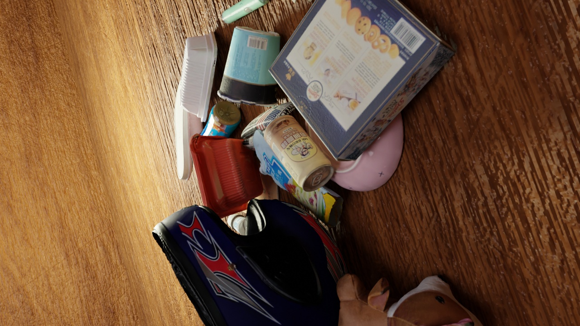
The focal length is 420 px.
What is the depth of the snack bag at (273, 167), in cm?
69.9
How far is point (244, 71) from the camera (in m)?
0.668
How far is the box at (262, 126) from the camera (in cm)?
75.6
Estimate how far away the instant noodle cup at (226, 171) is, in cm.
81.5
